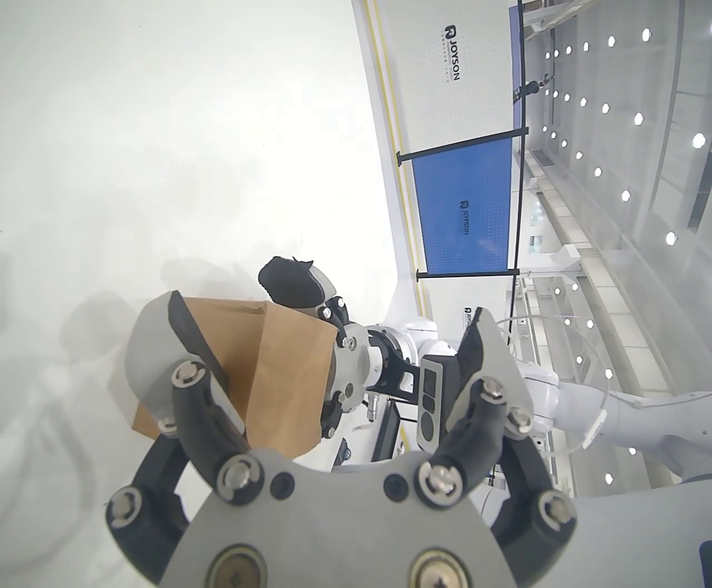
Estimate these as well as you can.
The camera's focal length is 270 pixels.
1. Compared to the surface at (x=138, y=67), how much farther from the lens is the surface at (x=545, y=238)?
about 199.4 in
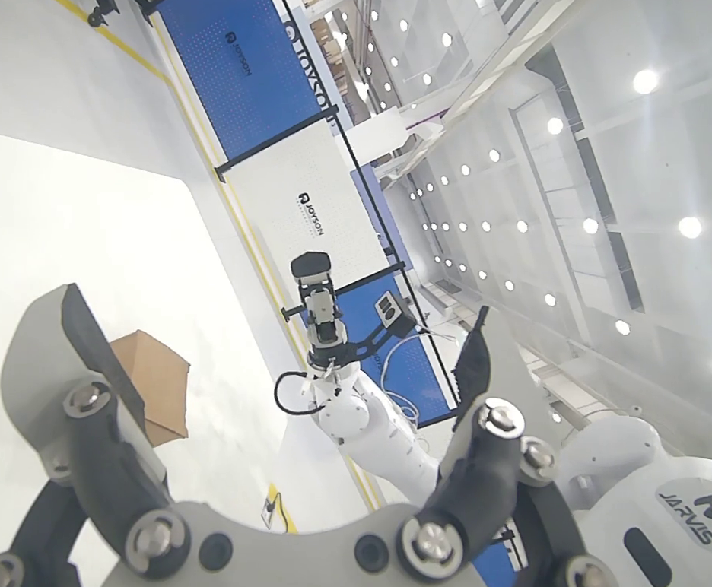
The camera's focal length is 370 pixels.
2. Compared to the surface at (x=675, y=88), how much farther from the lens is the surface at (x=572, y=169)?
about 60.1 in
